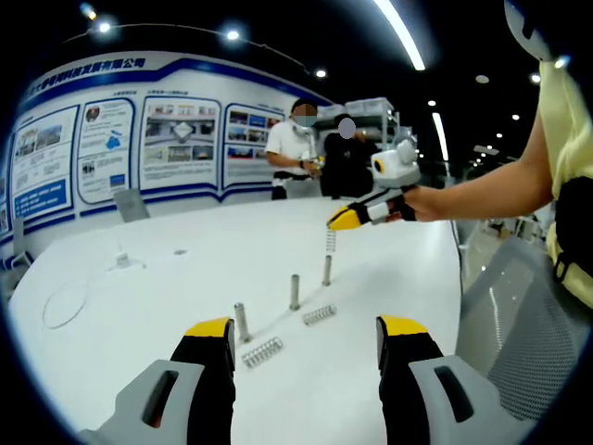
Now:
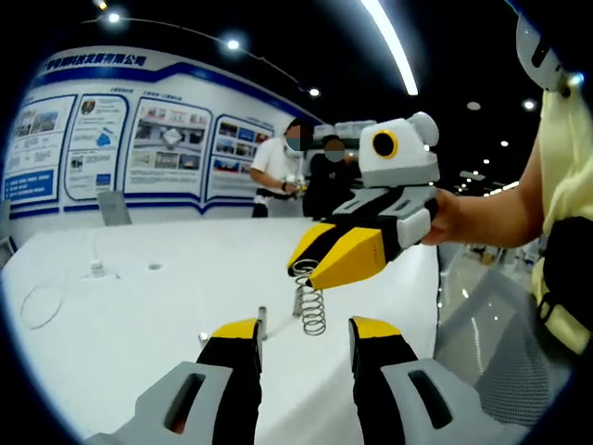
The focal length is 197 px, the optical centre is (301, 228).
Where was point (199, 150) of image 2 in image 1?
[212, 140]
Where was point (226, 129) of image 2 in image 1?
[236, 117]
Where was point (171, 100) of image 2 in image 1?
[177, 95]
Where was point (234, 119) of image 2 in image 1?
[244, 106]
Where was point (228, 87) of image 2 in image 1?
[233, 76]
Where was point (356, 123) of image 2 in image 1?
[366, 101]
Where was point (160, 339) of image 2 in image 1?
[192, 318]
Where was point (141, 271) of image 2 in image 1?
[166, 258]
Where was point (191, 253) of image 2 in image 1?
[215, 236]
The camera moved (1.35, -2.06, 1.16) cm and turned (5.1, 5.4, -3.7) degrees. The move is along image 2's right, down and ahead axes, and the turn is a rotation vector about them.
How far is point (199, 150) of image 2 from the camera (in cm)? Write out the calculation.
Same point in image 1: (212, 140)
Lens distortion: too large to triangulate
Estimated depth ≈ 198.1 cm
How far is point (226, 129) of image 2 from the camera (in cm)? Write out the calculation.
Same point in image 1: (236, 117)
Lens distortion: too large to triangulate
Estimated depth ≈ 217.7 cm
